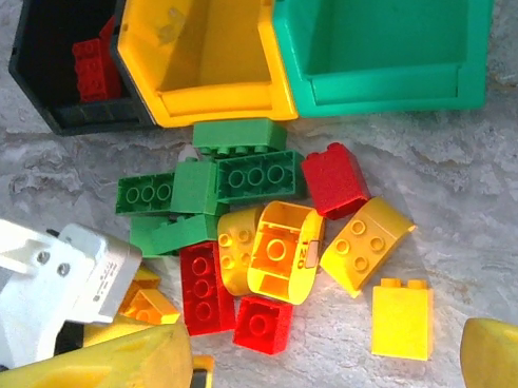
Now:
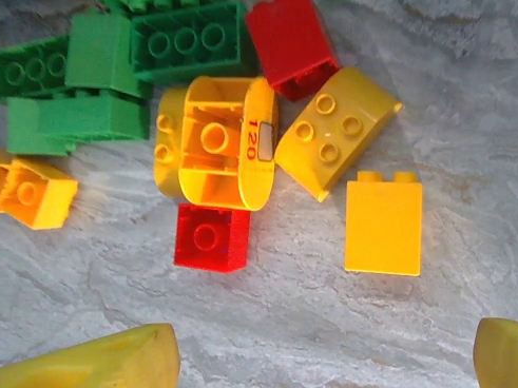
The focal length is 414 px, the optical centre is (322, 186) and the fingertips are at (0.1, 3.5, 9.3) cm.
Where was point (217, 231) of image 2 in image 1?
[267, 321]
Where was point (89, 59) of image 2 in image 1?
[189, 192]
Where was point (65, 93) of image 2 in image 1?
[169, 214]
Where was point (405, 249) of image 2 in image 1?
[419, 338]
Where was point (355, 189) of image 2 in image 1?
[379, 291]
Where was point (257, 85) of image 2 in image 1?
[311, 213]
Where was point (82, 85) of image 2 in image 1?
[184, 211]
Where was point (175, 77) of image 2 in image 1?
[246, 202]
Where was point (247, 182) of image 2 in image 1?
[294, 285]
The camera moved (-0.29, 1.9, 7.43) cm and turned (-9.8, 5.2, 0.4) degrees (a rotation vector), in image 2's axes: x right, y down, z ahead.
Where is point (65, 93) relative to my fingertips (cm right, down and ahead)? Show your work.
In image 1: (169, 214)
Lens distortion: small
Corrected for the turn = (169, 214) rotated by (9.8, -5.2, -0.4) degrees = (124, 144)
Shift in x = 124 − 65 = 59 px
Pixels from centre = 124 − 322 = -198 px
Depth = (focal length × move right − pixels from centre × move ahead) / shift = (414 × (-0.29) − (-198) × 7.43) / 59 = (-120.06 − (-1471.14)) / 59 = 1351.08 / 59 = 22.9 cm
Right of the camera ≈ -14.4 cm
Down from the camera ≈ -5.2 cm
From the fingertips = (right, down, depth) − fingertips = (-14.4, -5.2, 22.9) − (0.1, 3.5, 9.3) = (-14.5, -8.7, 13.6) cm
Would closing now pinch that exact spot? no
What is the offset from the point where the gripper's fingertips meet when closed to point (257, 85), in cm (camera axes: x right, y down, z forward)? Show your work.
In image 1: (311, 213)
Lens distortion: small
Corrected for the turn = (311, 213) rotated by (9.8, -5.2, -0.4) degrees = (273, 142)
Shift in y = 142 − 85 = 57 px
Pixels from centre = 142 − 186 = -44 px
Depth = (focal length × move down − pixels from centre × move ahead) / shift = (414 × 1.9 − (-44) × 7.43) / 57 = (786.6 − (-326.92)) / 57 = 1113.52 / 57 = 19.5 cm
Right of the camera = (x − centre x) × depth / focal length = (257 − 322) × 19.5 / 414 = -3.1 cm
Down from the camera = (y − centre y) × depth / focal length = (85 − 186) × 19.5 / 414 = -4.8 cm
From the fingertips = (right, down, depth) − fingertips = (-3.1, -4.8, 19.5) − (0.1, 3.5, 9.3) = (-3.2, -8.3, 10.2) cm
Would closing now pinch that exact spot? no
